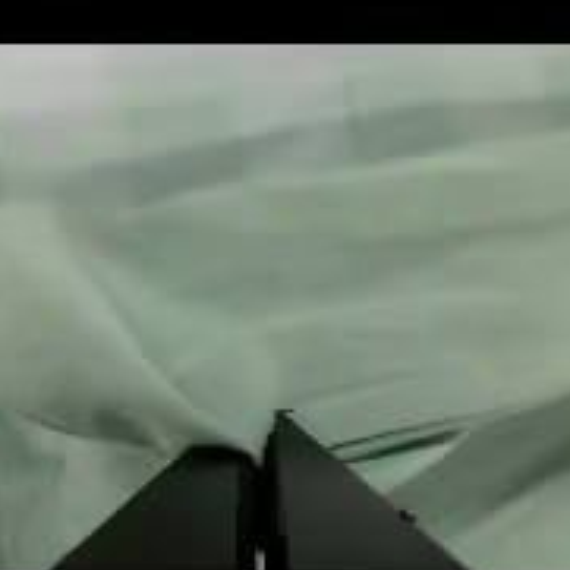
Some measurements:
Operator: How much farther off is the surface at <344, 168> than the surface at <11, 266>? Measure in cm.
Robot: roughly 4.1 cm
Operator: the depth at the surface at <549, 181>? Measure in cm.
Robot: roughly 28.3 cm
Operator: At what distance from the camera does the surface at <149, 64> appear? Measure in cm.
Robot: roughly 25.0 cm
Operator: From where this photo was taken, how far away is the surface at <565, 354>? Measure in cm.
Robot: roughly 27.8 cm
